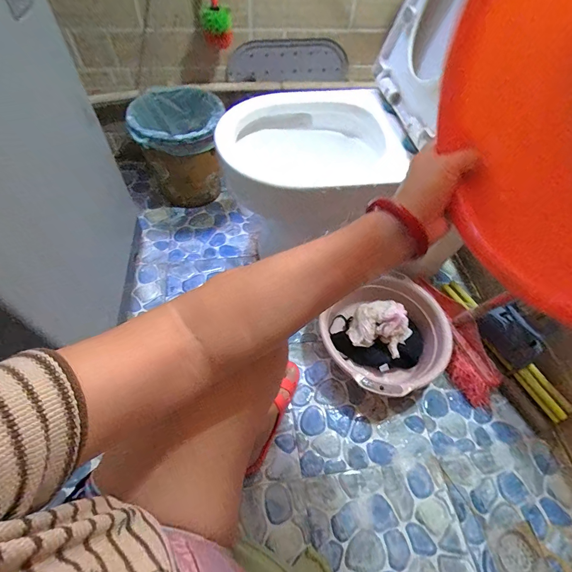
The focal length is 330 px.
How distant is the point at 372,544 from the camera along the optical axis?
625 millimetres

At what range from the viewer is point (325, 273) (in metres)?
0.302

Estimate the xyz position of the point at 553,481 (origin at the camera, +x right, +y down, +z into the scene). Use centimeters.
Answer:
(56.5, 41.4, 70.0)

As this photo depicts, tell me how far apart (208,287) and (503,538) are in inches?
30.95

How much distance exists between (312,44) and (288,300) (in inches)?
38.22

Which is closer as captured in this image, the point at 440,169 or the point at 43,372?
the point at 43,372

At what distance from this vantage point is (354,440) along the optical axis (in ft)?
2.384

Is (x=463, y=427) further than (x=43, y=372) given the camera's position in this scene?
Yes

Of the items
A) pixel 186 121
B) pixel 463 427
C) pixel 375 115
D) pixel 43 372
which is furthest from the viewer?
pixel 186 121

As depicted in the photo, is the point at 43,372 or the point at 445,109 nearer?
the point at 43,372

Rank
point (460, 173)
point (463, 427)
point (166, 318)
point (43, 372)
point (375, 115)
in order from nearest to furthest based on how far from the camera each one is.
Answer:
point (43, 372)
point (166, 318)
point (460, 173)
point (463, 427)
point (375, 115)

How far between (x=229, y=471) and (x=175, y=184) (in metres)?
0.876

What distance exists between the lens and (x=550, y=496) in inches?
26.99

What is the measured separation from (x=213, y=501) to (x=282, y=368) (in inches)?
6.66

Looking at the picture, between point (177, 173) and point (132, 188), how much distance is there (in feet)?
0.702

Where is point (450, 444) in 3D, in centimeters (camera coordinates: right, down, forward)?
(36.4, 35.0, 73.4)

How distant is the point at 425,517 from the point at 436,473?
0.090 m

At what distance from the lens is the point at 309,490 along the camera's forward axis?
2.187 ft

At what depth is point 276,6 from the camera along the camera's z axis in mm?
940

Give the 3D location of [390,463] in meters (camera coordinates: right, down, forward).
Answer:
(0.223, 0.378, 0.706)

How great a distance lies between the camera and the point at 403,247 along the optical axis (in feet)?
1.010

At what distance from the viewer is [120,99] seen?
104.2 centimetres

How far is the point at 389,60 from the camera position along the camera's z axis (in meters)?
0.737
